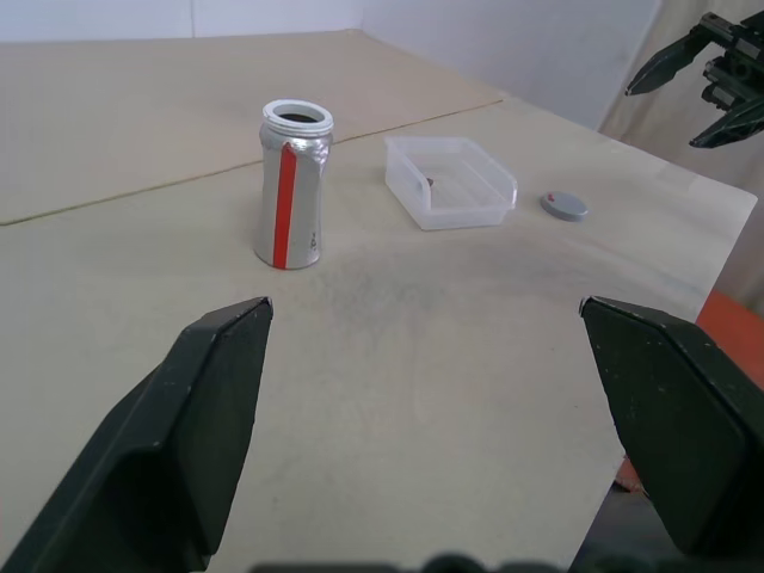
Any idea how wide the box is?
12.2 centimetres.
Distance of the jar relative to the box?
23.6 centimetres.
Work out how far the jar is from the camera's viewpoint.
30.3 centimetres.
